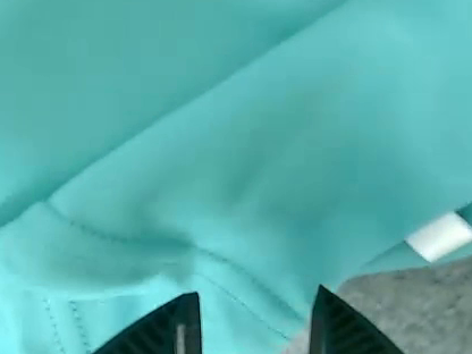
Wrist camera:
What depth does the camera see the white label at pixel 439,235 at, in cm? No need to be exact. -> 13
